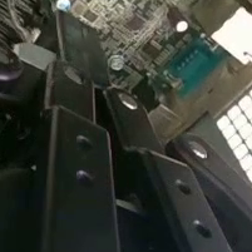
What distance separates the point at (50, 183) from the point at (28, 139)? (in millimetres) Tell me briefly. Measured point to point, the point at (50, 183) and the point at (28, 139) are 30 millimetres apart.
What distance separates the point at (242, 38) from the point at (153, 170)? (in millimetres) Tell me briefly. Measured point to point, the point at (242, 38) and the point at (153, 170) are 129 millimetres apart.
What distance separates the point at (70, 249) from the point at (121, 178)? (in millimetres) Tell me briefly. Measured point to point, the point at (70, 249) and the point at (121, 178) are 40 millimetres apart.
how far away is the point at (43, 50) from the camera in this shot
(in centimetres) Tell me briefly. The distance between the lens and the point at (43, 50) is 13.4 centimetres.
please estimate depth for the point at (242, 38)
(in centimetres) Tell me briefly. Measured from the camera, the point at (242, 38) is 21.3 centimetres away.
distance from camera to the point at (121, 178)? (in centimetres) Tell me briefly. The estimated depth of the point at (121, 178) from the camera is 10.8 centimetres.
